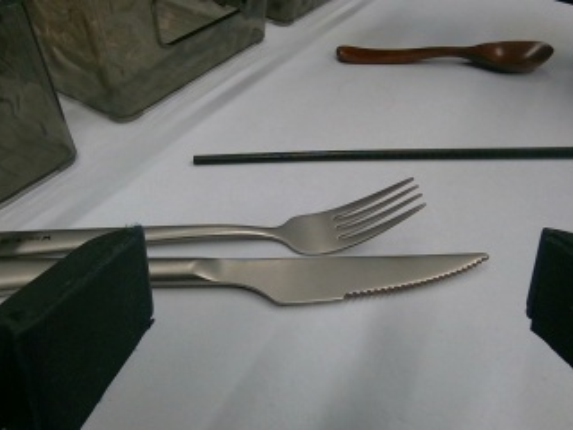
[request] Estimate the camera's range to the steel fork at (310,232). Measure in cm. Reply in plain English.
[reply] Around 17.8 cm.
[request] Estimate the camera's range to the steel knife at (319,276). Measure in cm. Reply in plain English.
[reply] Around 16.1 cm.
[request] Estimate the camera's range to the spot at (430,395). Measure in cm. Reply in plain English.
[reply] Around 13.4 cm.
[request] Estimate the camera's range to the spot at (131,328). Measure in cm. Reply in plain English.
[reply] Around 8.0 cm.
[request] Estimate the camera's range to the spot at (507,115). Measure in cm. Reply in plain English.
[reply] Around 26.5 cm.
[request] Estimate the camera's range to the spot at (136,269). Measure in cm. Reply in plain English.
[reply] Around 7.9 cm.
